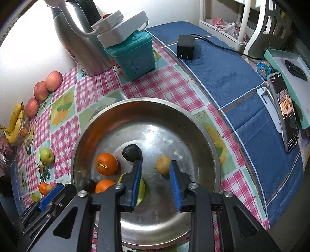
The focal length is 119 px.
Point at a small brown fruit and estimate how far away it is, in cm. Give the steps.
Location: (163, 165)
Edge pixels: (161, 174), (165, 154)
Size in pixels = √((165 − 161)² + (174 − 154)²) = 20 px
Actual size ≈ 2.8 cm
Distance = focal length × actual size / size in pixels = 119 × 2.8 / 20 = 16.7 cm
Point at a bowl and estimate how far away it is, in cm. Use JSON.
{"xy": [147, 99], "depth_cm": 17.2}
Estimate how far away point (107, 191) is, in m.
0.070
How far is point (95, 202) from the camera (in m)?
0.063
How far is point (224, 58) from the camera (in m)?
0.216
